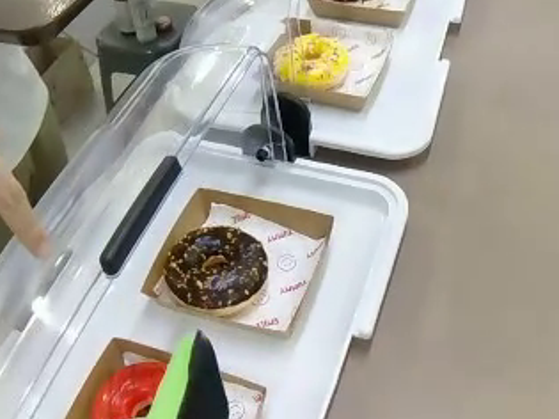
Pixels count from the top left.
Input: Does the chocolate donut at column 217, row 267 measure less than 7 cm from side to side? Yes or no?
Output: no
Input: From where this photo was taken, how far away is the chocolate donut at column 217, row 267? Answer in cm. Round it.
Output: 56 cm
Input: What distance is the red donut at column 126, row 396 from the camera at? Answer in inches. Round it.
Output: 18 in
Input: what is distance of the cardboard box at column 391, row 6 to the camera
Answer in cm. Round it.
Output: 89 cm
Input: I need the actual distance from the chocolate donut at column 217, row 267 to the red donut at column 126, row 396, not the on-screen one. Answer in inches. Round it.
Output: 6 in
